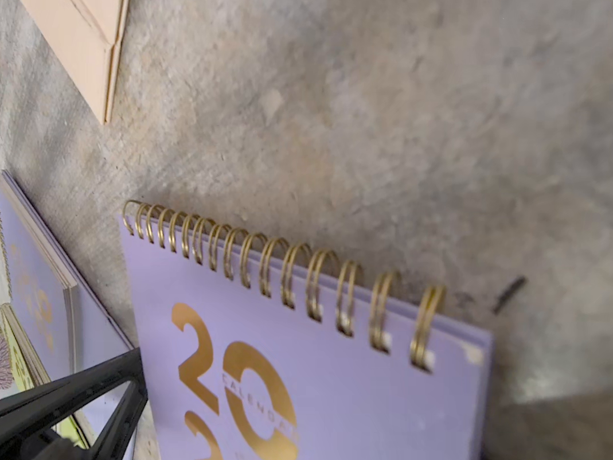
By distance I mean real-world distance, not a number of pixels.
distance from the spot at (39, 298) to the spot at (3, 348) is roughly 45.5 cm
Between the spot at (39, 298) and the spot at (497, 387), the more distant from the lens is the spot at (39, 298).
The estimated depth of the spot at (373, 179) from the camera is 9.4 cm.
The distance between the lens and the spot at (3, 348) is 59.1 cm.
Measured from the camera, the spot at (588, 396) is 7.7 cm away.
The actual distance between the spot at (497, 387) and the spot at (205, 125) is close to 10.6 cm.
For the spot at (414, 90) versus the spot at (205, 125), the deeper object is the spot at (205, 125).
